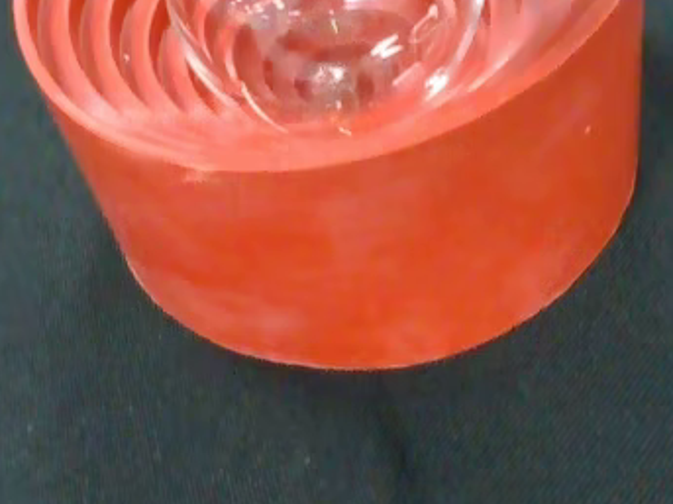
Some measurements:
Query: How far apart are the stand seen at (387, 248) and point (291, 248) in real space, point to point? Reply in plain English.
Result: The vector from the stand seen at (387, 248) to point (291, 248) has a length of 1.3 cm.
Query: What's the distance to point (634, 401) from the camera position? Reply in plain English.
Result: In this image, the depth of point (634, 401) is roughly 17.7 cm.
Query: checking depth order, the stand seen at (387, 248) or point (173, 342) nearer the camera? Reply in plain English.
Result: Between the stand seen at (387, 248) and point (173, 342), the lens is nearest to the stand seen at (387, 248).
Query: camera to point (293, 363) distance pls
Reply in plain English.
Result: The estimated depth of point (293, 363) from the camera is 18.9 cm.
